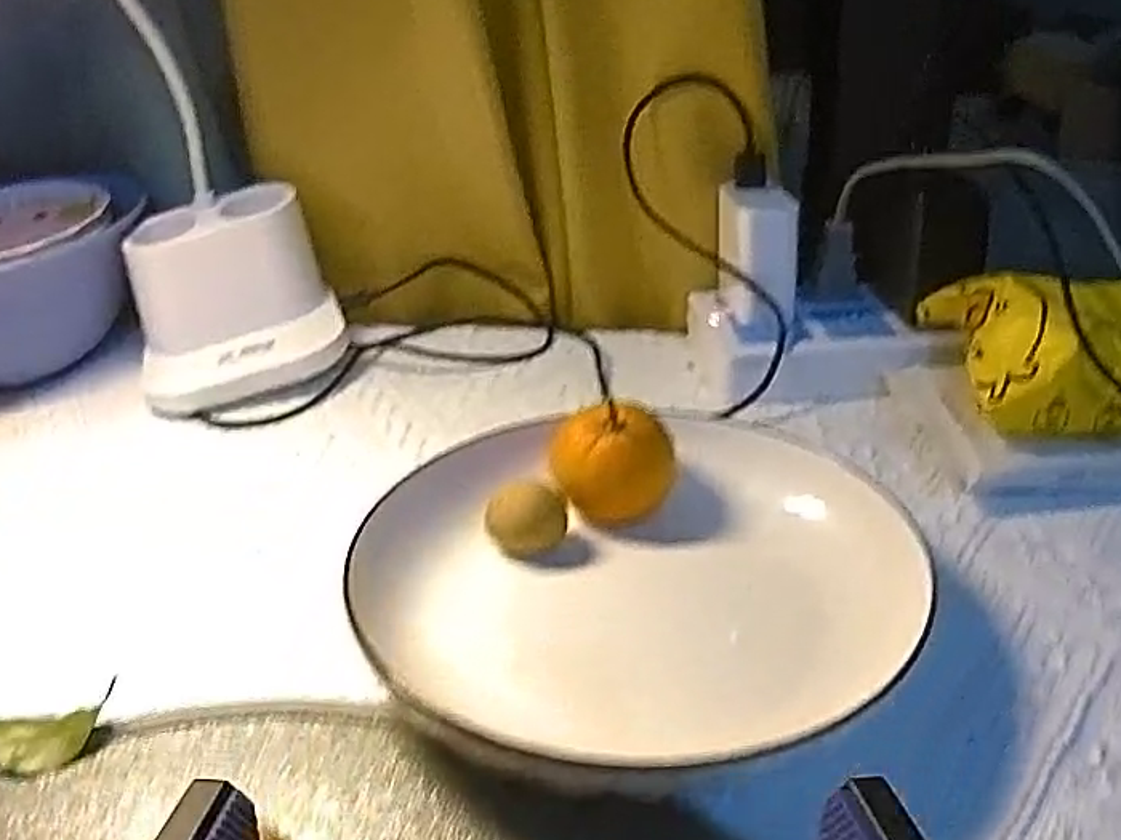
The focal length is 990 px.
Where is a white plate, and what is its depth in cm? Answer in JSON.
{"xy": [759, 634], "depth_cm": 29.3}
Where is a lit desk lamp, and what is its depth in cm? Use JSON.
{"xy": [231, 314], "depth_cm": 45.4}
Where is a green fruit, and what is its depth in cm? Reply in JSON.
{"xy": [527, 514], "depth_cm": 32.0}
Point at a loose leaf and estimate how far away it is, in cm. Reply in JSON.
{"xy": [26, 741], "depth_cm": 26.6}
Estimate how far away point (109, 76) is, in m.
0.41
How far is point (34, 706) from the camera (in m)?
0.28
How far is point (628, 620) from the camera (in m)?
0.30
